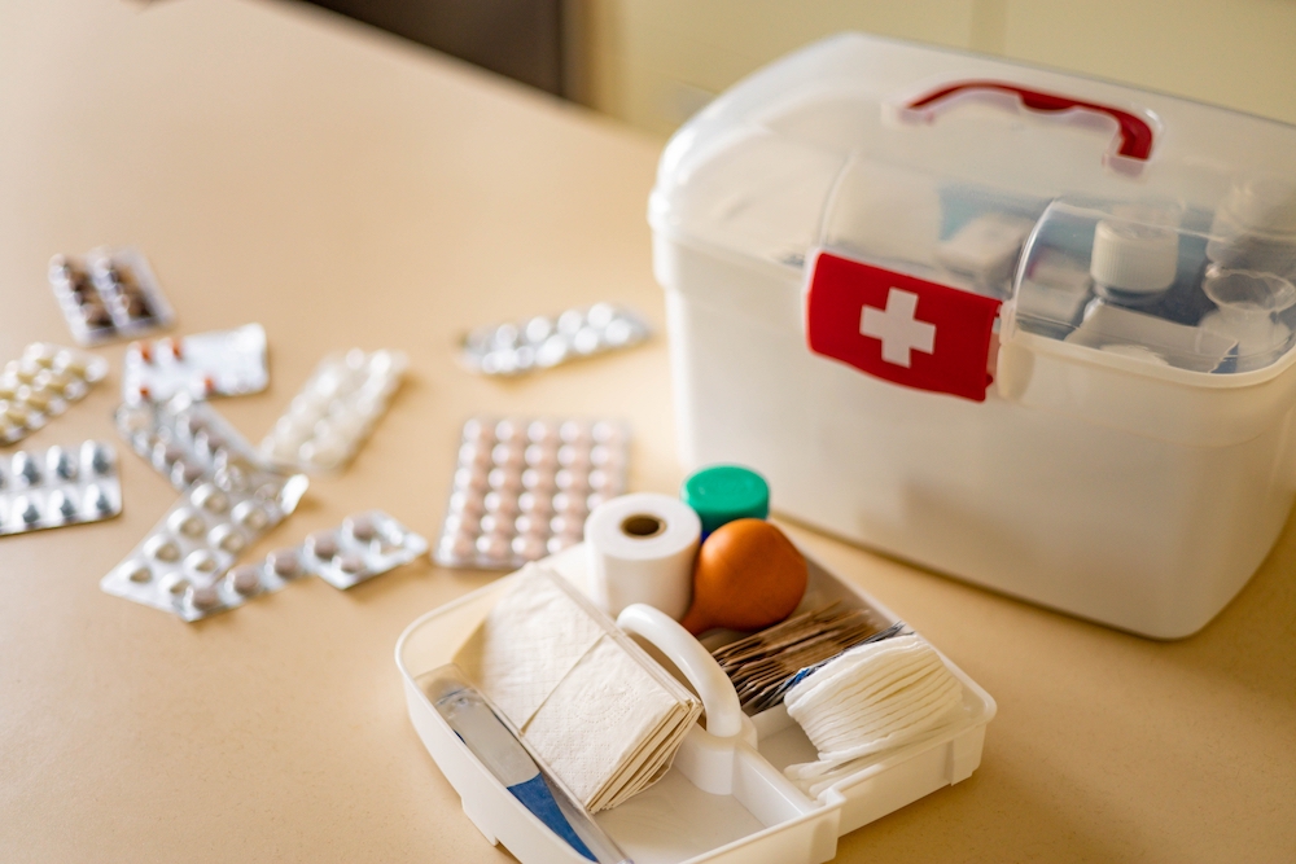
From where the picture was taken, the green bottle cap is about 34.1 inches away.
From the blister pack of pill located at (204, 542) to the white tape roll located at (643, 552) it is 9.7 inches.
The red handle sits 34.1 inches from the camera.
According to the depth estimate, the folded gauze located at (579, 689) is 30.9 inches from the camera.
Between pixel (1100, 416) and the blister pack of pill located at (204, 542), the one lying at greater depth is the blister pack of pill located at (204, 542).
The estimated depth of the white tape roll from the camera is 32.6 inches.
